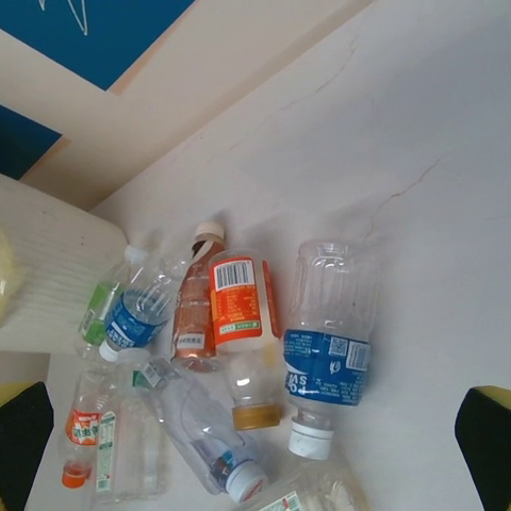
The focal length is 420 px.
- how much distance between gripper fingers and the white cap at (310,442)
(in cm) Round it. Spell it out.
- twenty-three centimetres
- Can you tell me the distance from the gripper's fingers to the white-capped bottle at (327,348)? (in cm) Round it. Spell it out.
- twenty-one centimetres
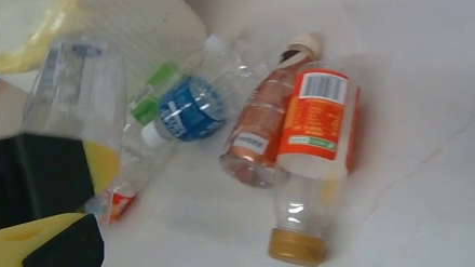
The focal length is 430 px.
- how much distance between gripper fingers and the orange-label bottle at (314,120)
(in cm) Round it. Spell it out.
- twenty-four centimetres
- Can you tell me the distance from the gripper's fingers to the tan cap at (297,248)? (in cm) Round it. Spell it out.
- twenty-two centimetres
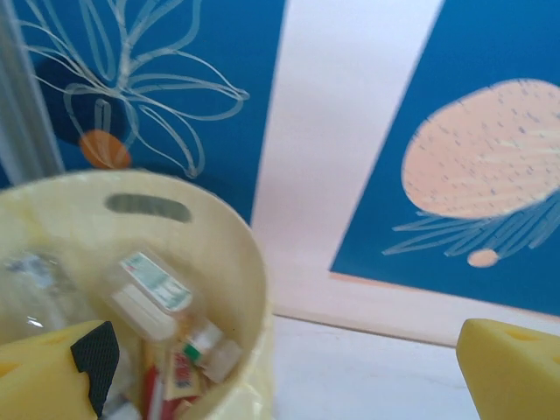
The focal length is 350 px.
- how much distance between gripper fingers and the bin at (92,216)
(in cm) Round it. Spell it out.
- thirty-three centimetres
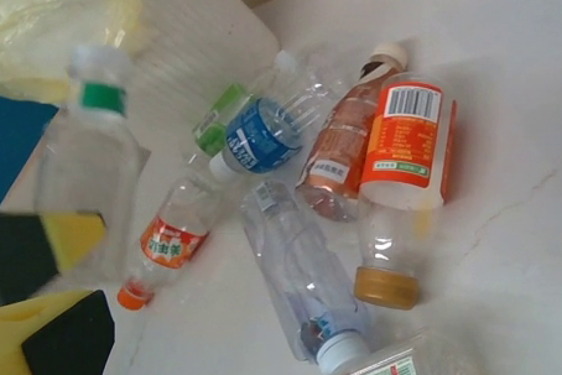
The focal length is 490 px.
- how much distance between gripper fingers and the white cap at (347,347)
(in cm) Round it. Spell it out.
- twenty-two centimetres
